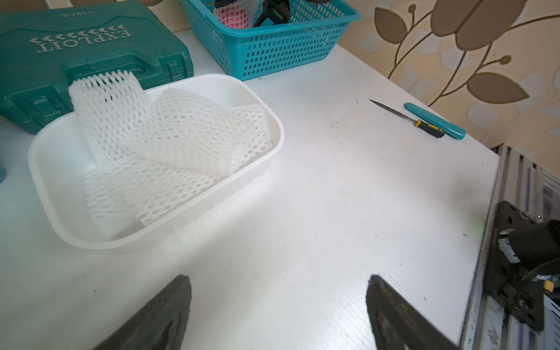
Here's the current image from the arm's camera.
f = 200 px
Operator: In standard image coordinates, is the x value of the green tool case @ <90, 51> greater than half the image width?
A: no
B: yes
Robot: A
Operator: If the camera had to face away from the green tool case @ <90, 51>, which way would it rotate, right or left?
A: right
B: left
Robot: A
